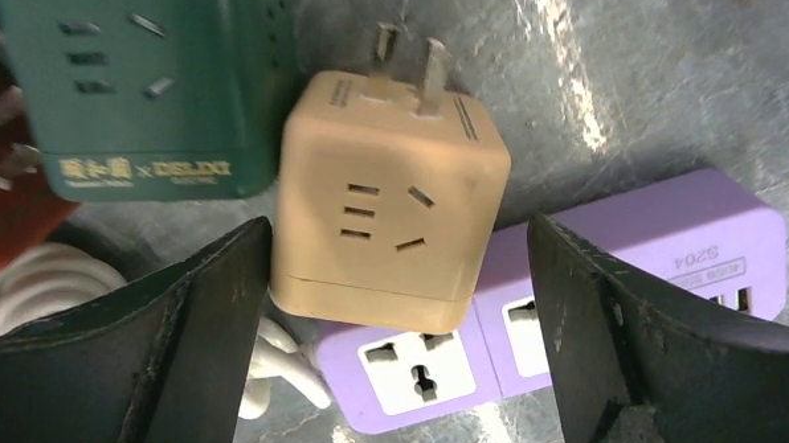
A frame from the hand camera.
[request] If the dark green cube adapter slid steadily leftward across the picture while the purple power strip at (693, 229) stayed put, would their side-to-side gap shrink at first?
[reply] no
[request] If you scanned the image starting at its right edge, which would you reach last, the dark green cube adapter or the purple power strip?
[reply] the dark green cube adapter
